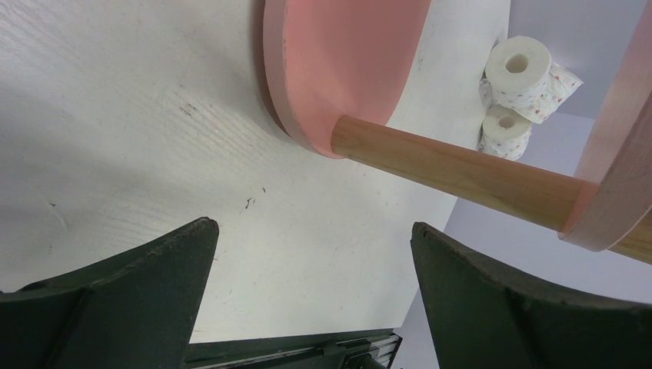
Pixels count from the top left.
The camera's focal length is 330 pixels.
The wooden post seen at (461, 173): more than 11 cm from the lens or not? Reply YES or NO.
YES.
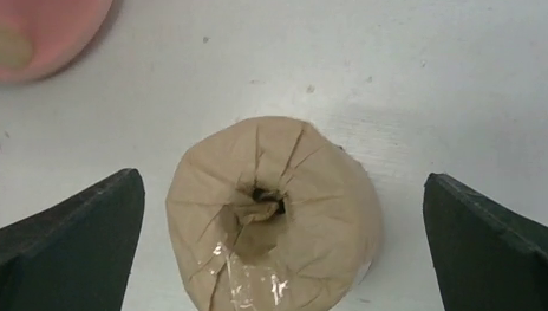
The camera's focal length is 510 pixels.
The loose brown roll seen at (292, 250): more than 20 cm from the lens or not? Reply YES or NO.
YES.
